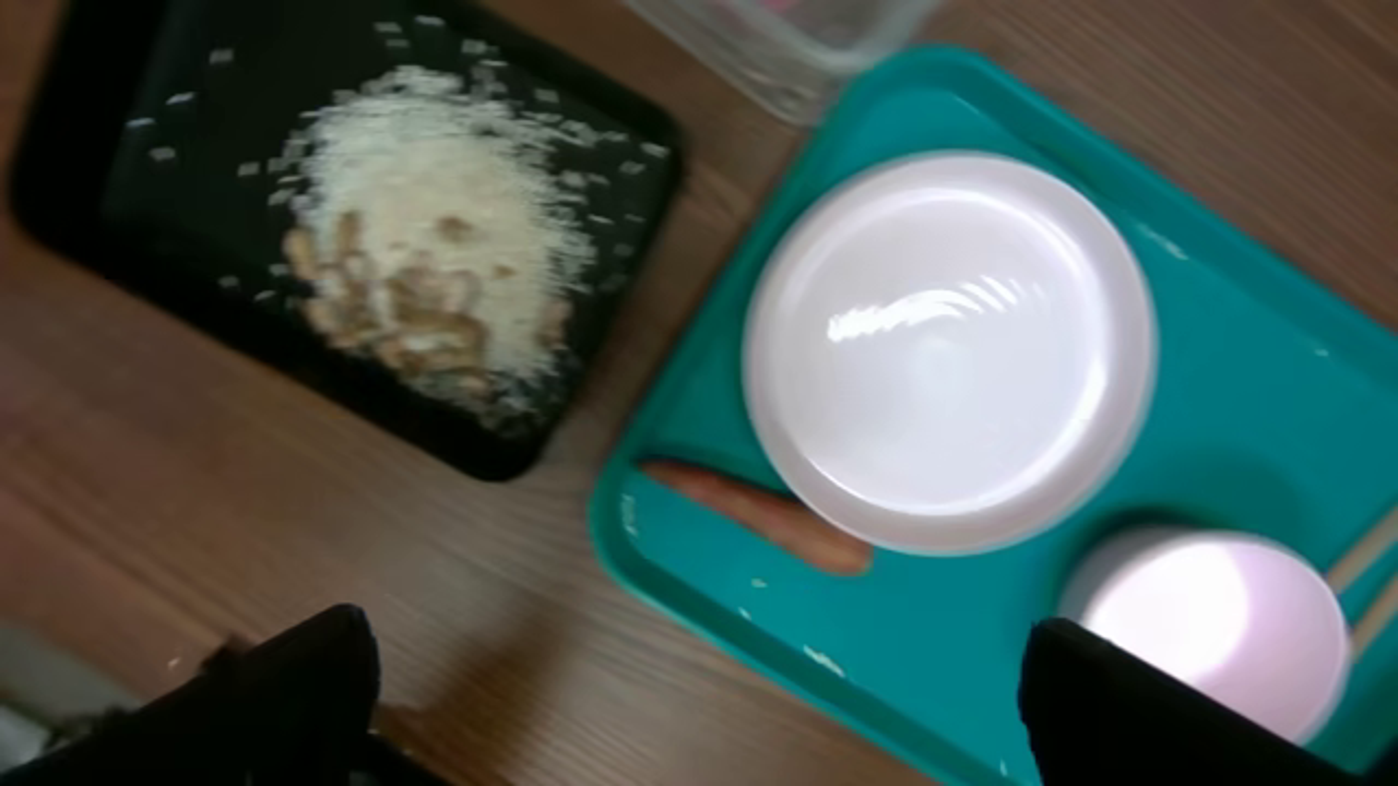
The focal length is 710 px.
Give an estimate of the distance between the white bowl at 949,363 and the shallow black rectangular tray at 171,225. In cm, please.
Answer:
39.2 cm
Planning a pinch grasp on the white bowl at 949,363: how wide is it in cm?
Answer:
18.7 cm
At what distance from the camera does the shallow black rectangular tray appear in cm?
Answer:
35.2 cm
